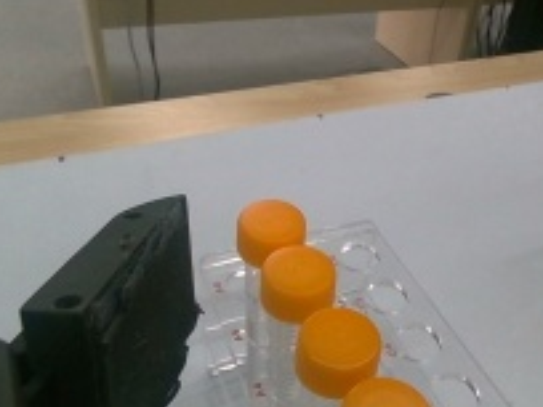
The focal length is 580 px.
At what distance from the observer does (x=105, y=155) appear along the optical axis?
16.62 inches

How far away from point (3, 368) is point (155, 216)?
33 mm

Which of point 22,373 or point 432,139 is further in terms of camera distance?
point 432,139

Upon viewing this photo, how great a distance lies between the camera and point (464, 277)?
0.330 meters

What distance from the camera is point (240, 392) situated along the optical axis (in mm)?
267

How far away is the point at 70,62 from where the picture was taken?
2.200m

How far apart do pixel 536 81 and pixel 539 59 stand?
0.069 meters

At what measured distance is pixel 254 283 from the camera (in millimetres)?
182

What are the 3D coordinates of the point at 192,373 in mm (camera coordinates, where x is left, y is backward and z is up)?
(36, -274, -80)

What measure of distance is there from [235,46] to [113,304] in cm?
233.8

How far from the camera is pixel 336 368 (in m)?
0.133

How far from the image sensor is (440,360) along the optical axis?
197mm

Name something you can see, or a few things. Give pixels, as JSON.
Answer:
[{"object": "clear rack", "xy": [437, 371]}]

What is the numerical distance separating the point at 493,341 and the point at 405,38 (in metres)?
2.028

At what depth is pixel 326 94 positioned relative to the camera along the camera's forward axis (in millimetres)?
554

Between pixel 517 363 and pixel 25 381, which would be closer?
pixel 25 381

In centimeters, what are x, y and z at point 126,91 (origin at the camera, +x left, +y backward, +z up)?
(44.5, -187.9, 34.8)

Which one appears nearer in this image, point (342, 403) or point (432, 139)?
point (342, 403)
